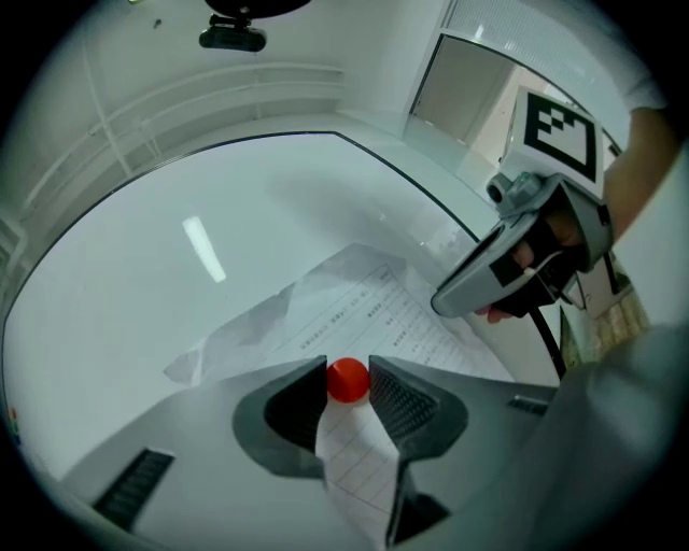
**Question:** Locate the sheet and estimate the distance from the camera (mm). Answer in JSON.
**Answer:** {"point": [370, 306], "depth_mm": 138}

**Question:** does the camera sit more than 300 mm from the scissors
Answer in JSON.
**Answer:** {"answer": null}

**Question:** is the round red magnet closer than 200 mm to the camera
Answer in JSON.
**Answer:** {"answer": true}

